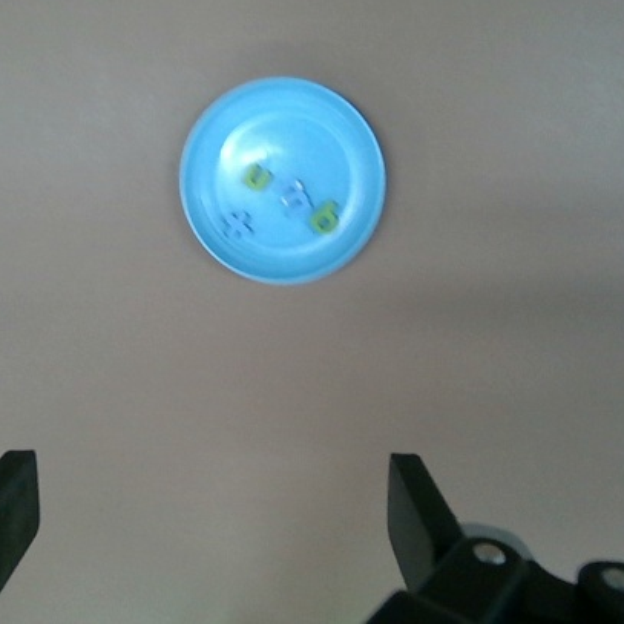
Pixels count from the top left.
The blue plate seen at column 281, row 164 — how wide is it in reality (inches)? 7.8
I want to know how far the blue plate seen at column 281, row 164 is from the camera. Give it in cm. 59.8
